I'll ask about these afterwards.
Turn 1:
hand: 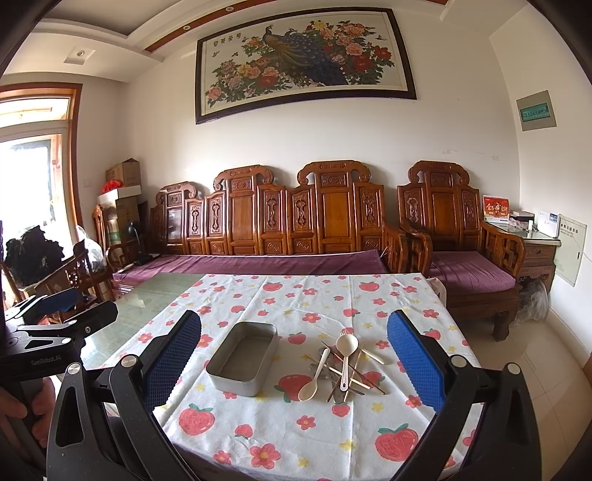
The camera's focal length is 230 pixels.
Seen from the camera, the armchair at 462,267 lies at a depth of 104 centimeters.
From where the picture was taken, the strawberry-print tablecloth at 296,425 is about 33 centimeters away.
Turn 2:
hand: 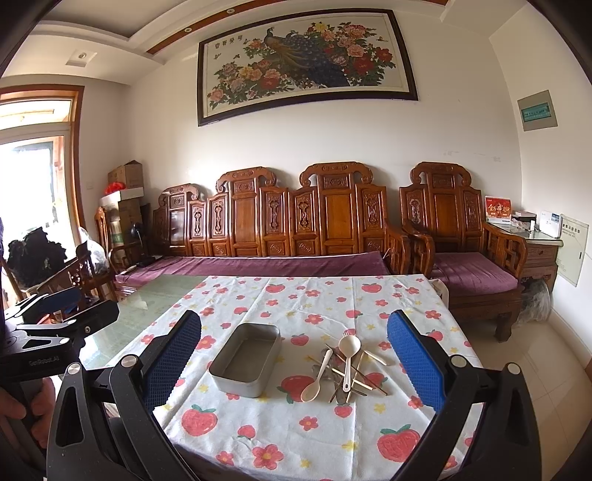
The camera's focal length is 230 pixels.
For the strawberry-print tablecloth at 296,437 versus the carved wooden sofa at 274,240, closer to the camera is the strawberry-print tablecloth.
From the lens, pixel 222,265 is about 155 centimeters away.
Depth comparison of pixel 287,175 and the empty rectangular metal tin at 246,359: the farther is pixel 287,175.
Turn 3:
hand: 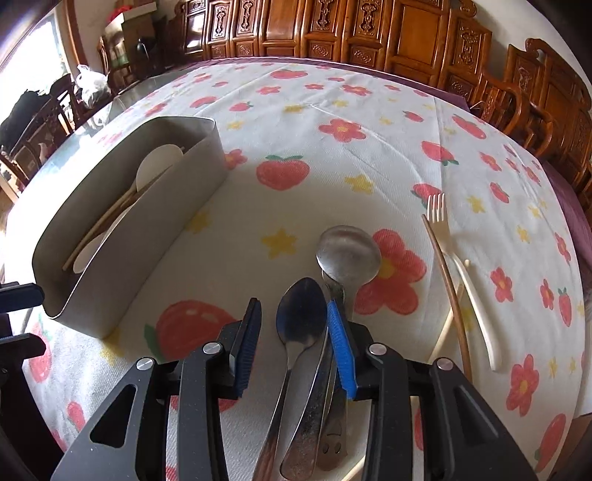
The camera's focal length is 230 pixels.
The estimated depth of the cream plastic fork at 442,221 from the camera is 16 centimeters.
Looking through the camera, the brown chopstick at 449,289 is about 13 centimeters away.
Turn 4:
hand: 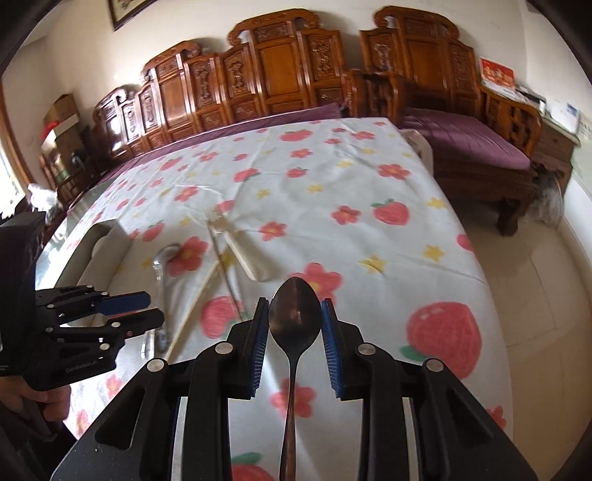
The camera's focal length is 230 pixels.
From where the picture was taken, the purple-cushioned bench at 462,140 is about 56 centimeters away.
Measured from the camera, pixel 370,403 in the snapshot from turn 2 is 36 centimeters away.
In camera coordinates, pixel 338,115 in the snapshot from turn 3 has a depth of 26 centimeters.
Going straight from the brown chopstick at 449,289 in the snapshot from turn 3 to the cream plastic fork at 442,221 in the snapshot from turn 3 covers 6 centimeters.
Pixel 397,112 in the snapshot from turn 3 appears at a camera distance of 28 centimeters.
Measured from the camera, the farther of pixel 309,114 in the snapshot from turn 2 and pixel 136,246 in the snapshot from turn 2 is pixel 136,246 in the snapshot from turn 2.
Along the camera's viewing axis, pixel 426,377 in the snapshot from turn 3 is 6 centimeters out.
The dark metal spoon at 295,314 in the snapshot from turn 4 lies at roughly 11 centimeters from the camera.
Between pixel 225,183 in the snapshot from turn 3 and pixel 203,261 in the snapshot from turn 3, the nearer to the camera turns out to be pixel 203,261 in the snapshot from turn 3.
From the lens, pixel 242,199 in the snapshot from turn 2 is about 171 centimeters away.
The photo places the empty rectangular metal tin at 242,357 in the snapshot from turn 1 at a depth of 52 centimeters.
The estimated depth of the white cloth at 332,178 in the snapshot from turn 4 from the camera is 34 centimeters.
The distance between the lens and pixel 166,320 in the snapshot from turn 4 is 22 centimeters.
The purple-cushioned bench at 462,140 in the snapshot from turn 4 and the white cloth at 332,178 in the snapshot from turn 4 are 62 centimeters apart.
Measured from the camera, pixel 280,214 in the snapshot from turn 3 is 18 centimeters away.
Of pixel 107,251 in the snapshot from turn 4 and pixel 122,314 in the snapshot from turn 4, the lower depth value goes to pixel 122,314 in the snapshot from turn 4.
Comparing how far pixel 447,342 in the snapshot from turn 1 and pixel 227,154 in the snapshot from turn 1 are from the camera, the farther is pixel 227,154 in the snapshot from turn 1.
